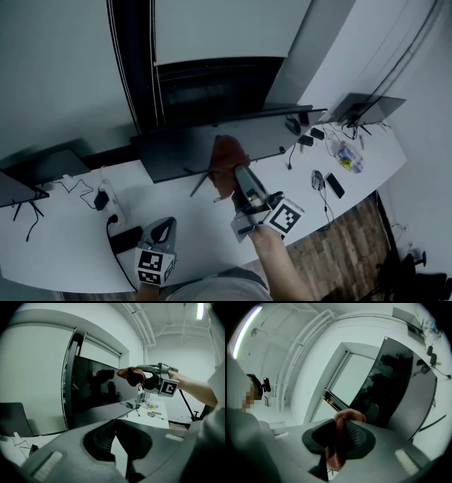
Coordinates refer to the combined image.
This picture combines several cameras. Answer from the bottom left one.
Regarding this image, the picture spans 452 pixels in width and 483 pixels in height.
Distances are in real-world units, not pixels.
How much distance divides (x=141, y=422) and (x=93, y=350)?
41.66 inches

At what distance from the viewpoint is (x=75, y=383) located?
0.192 m

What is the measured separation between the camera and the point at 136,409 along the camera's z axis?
2.750ft

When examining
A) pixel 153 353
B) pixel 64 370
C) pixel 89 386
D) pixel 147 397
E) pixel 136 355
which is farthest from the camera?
pixel 153 353

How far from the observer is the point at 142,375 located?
0.588ft

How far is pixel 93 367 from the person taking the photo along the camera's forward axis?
0.225 metres

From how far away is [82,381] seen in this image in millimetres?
208

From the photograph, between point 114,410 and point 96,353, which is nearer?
point 114,410

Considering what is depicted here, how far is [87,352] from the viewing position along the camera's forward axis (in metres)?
0.573

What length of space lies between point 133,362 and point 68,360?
1065 mm

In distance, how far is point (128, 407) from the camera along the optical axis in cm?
51.1

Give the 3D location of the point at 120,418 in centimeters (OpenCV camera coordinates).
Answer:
(9.3, 28.8, 60.5)

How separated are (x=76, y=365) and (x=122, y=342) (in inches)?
35.93

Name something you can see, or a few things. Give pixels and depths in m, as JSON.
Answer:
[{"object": "cloth", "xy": [131, 376], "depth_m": 0.217}]

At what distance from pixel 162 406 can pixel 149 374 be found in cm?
131.2

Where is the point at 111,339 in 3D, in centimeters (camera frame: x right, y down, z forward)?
(-2.2, -75.1, 61.3)

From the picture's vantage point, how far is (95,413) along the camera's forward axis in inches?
10.83

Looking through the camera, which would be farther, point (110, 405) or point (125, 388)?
point (125, 388)
